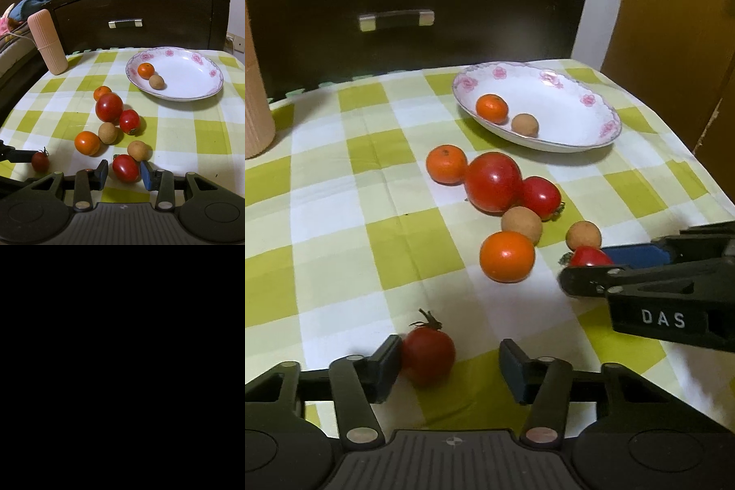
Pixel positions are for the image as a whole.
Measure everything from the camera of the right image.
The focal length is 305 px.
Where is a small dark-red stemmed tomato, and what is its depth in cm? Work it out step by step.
Position in the image: (428, 360)
Endpoints: (404, 339), (453, 365)
Size in pixels = sqrt((453 - 404)**2 + (365 - 339)**2) = 55 px
True size ~ 2.8 cm
Depth = focal length * true size / size in pixels = 305 * 2.8 / 55 = 15.5 cm
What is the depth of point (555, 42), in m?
0.341
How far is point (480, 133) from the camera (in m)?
0.275
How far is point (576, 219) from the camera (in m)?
0.229
